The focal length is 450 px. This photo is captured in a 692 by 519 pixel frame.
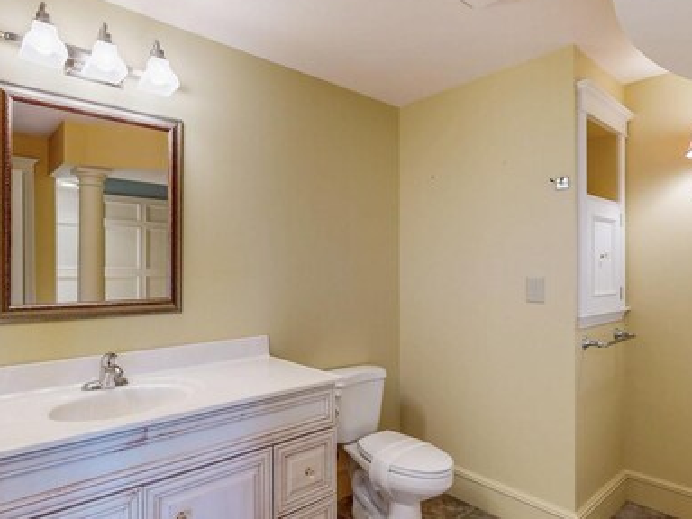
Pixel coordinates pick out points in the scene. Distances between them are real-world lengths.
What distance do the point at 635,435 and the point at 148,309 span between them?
105 inches

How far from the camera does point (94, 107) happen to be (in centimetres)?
169

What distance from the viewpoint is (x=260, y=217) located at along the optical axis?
2180 millimetres

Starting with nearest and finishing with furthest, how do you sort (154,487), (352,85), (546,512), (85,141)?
(154,487), (85,141), (546,512), (352,85)

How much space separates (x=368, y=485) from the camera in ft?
7.40

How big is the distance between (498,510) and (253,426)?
61.2 inches

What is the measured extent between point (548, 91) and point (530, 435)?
1.69 metres

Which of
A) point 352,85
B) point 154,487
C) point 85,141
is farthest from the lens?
point 352,85

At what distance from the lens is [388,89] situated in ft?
8.59

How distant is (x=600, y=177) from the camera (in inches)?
101

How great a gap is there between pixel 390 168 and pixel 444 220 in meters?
0.50

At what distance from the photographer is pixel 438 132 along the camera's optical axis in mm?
2677

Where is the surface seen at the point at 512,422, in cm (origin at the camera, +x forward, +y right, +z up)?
(232, 85, -84)

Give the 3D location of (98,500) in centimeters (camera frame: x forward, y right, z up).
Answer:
(120, -69, -67)

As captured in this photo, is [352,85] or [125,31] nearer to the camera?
[125,31]

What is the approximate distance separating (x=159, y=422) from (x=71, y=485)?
261mm

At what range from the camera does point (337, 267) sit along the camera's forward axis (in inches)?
99.2

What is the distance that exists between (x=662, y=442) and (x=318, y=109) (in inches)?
102

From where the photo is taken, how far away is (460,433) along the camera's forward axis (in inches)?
99.5

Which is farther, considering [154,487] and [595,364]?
[595,364]

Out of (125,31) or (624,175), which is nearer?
(125,31)

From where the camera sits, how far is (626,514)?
2409 millimetres

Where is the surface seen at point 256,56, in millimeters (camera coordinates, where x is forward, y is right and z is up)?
(2186, -442, 990)
